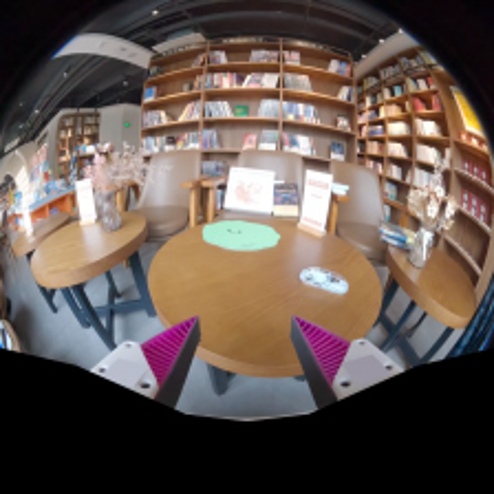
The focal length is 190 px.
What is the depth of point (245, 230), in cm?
66.2
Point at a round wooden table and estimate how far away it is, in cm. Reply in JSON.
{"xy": [221, 298], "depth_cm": 36.3}
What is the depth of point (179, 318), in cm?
30.8
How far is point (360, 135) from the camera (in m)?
3.082
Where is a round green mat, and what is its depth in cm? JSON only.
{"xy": [241, 234], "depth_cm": 62.4}
